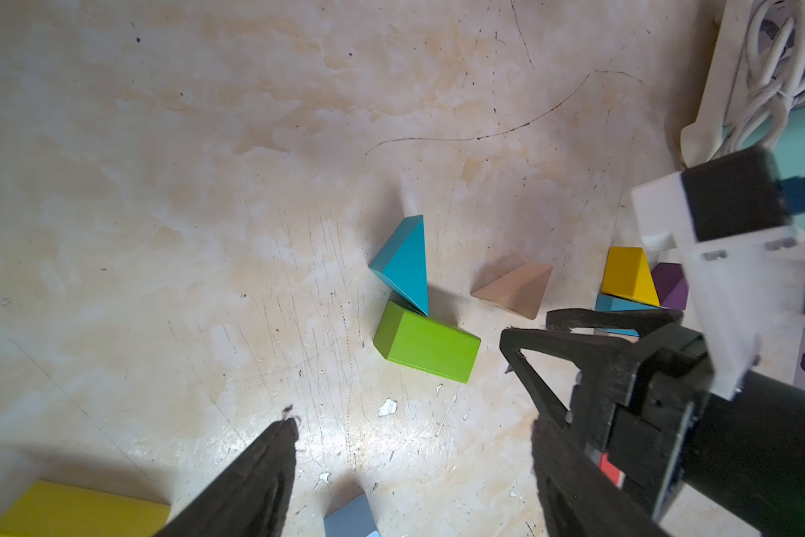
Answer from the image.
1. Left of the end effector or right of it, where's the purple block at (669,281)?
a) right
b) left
a
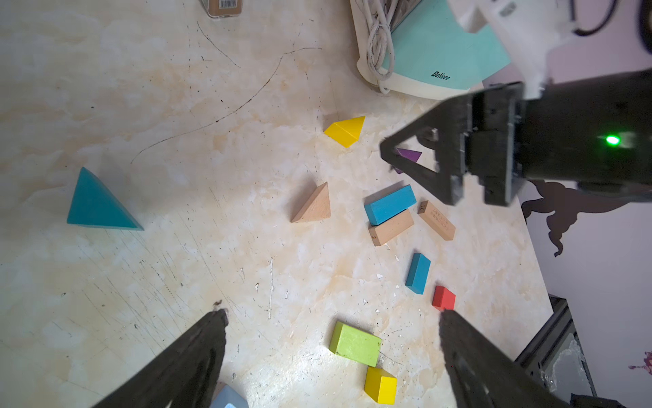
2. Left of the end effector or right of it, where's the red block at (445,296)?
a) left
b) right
b
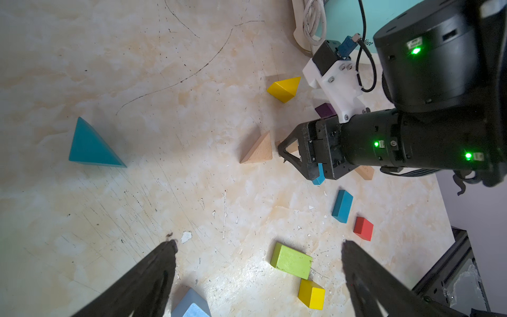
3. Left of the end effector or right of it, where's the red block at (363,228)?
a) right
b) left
a
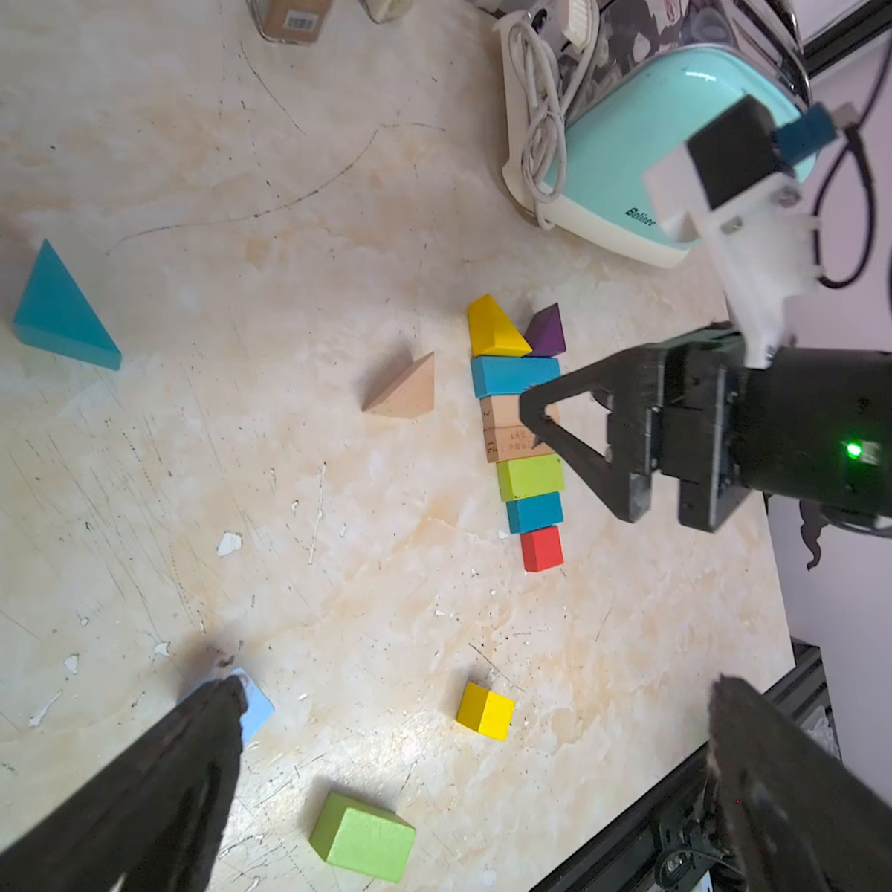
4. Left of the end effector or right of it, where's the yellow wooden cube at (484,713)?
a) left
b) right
b
